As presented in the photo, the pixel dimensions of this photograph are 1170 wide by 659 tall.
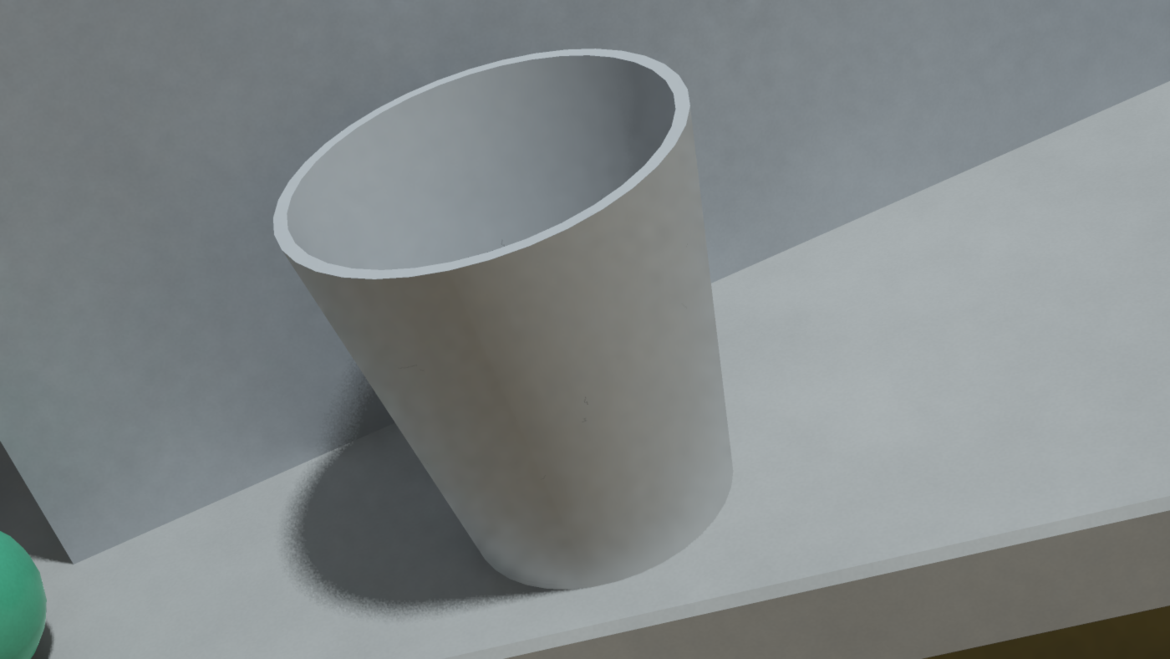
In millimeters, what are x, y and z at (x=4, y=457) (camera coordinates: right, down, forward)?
(-168, 37, 497)

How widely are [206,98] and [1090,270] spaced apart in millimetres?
216

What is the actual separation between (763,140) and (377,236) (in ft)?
0.382

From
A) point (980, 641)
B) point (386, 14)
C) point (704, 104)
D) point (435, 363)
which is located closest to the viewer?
point (435, 363)

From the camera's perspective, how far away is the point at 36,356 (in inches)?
16.27

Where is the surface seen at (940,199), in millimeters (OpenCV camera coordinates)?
(97, -35, 467)

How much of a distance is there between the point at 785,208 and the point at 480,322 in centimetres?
15.9

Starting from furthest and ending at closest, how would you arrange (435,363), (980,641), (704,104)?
(704,104) > (980,641) > (435,363)

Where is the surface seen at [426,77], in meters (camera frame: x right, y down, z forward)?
(-0.038, -0.061, 0.413)

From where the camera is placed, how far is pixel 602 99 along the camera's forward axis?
1.254 feet

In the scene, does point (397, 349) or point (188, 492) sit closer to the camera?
point (397, 349)

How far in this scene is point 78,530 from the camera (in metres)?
0.438

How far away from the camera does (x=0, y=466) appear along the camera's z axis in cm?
49.3

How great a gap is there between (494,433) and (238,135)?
10.9cm

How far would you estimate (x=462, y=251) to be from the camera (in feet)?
1.320

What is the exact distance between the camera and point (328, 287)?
333 mm

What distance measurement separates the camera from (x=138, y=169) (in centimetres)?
40.1

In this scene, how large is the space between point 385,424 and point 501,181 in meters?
0.086

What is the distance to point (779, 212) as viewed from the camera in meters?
0.462

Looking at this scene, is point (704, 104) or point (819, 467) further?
point (704, 104)

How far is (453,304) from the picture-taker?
0.323 meters

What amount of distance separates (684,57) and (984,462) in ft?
0.425
